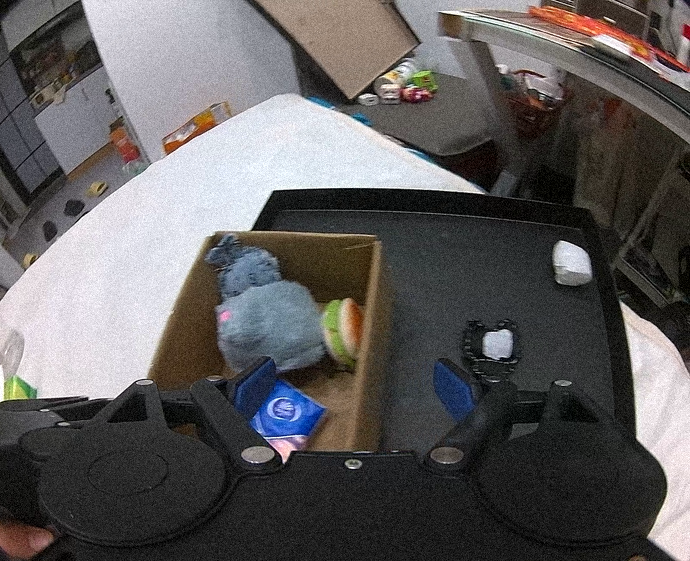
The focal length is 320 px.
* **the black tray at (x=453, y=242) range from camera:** 35.6 cm
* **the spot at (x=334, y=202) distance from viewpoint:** 40.2 cm
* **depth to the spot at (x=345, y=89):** 65.6 cm
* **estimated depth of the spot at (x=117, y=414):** 6.4 cm
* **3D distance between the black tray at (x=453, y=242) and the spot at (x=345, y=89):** 52.6 cm
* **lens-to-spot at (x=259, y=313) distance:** 22.5 cm
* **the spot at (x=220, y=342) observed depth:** 22.5 cm
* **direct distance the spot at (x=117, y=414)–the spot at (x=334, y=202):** 36.8 cm
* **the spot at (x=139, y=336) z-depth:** 33.9 cm
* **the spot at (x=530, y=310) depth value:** 29.6 cm
